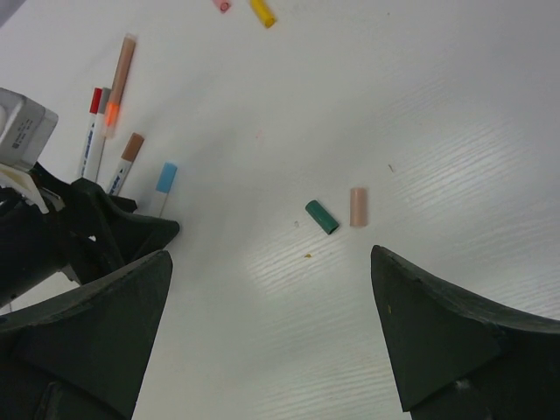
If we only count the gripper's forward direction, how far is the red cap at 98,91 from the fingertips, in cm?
I'd say 28.2 centimeters.

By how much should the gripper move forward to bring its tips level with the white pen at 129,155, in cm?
Still 20.8 centimeters.

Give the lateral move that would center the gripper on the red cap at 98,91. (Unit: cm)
About 20.6 centimeters to the left, I think.

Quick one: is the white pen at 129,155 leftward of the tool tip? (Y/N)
Y.

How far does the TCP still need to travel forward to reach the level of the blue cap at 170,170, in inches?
Still 7.1 inches.

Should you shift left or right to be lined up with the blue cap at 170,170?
Left, no doubt.

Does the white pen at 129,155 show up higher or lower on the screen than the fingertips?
The white pen at 129,155 is higher in the picture.

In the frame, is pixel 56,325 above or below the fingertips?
In the frame, pixel 56,325 is below the fingertips.

